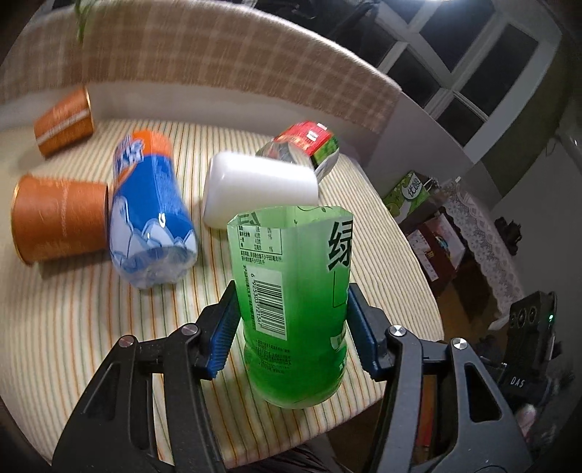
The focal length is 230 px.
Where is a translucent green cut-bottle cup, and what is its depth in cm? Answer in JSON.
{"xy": [295, 298], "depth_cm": 8.1}
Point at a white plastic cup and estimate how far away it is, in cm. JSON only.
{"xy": [258, 189], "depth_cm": 17.9}
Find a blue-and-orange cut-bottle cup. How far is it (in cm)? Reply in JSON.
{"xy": [149, 215], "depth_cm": 12.1}
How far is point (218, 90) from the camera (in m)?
0.282
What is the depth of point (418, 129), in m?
0.531
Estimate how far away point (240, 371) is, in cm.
14.6
